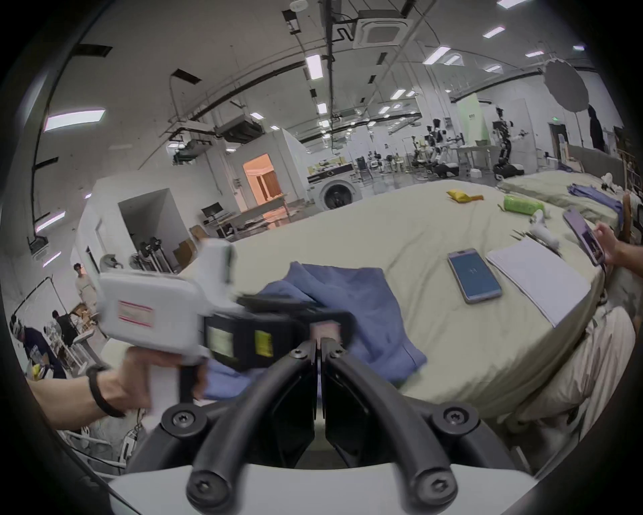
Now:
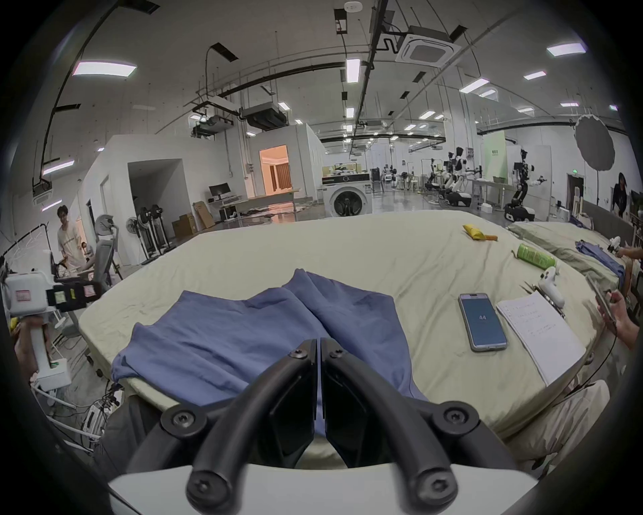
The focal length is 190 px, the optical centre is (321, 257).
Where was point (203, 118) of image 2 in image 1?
[181, 144]
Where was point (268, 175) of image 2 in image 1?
[256, 186]
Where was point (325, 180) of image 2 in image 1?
[310, 179]
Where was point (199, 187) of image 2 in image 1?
[192, 212]
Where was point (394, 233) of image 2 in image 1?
[381, 213]
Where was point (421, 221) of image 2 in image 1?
[407, 196]
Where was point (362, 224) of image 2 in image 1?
[351, 211]
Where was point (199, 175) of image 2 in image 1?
[189, 200]
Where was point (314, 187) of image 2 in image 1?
[304, 188]
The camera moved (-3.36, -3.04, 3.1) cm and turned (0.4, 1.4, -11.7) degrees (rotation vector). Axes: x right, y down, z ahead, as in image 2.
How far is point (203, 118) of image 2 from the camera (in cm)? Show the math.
In image 1: (181, 144)
Lens distortion: too large to triangulate
Depth ≈ 427.3 cm
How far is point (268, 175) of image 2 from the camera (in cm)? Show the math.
In image 1: (256, 186)
Lens distortion: too large to triangulate
Depth ≈ 721.6 cm
